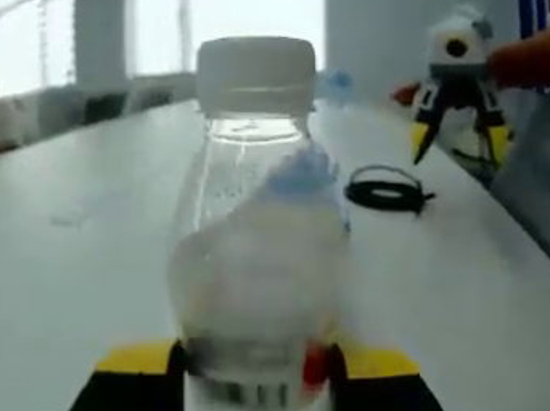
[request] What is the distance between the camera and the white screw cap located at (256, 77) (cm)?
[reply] ~7.5 cm
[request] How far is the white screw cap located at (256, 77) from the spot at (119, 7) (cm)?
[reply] ~326.2 cm
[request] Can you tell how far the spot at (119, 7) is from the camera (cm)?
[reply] ~246.0 cm
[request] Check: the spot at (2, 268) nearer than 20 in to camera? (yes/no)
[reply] yes
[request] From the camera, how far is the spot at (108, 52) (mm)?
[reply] ~2633 mm
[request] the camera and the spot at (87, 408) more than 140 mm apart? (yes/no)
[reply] no
